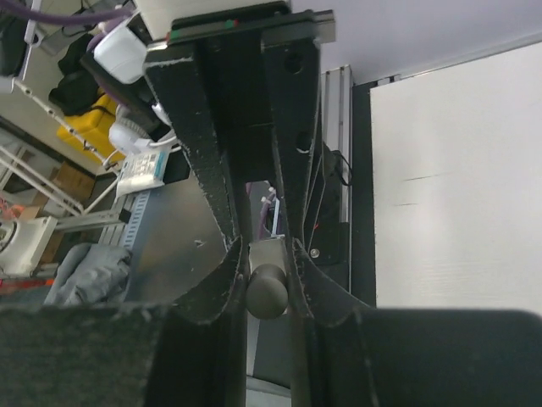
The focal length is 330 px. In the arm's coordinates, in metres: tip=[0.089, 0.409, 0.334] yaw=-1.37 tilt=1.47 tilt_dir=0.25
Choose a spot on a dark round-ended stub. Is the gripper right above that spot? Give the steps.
Dark round-ended stub: pixel (266, 292)
Where the gripper would land: (390, 353)
Offset right in the picture ~ 0.009 m (measured parallel to the ground, though from here the point appears left of the landing spot)
Offset up in the picture ~ -0.028 m (measured parallel to the ground, though from here the point appears above the landing spot)
Picture right, in the arm's axes = (cos(yaw), sin(yaw)) = (cos(-1.37), sin(-1.37)) = (0.199, -0.980)
Picture up, in the arm's axes = (-sin(yaw), cos(yaw)) = (0.980, 0.199)
Move = offset right * picture right + offset up * picture up = 0.009 * (0.199, -0.980) + (-0.028) * (0.980, 0.199) = (-0.026, -0.014) m
Goal = tip + move = (0.089, 0.409) + (-0.026, -0.014) = (0.063, 0.395) m
Length of the move = sqrt((-0.026)**2 + (-0.014)**2) = 0.030 m
Lined up (within 0.02 m)? 0.030 >= 0.02, so no
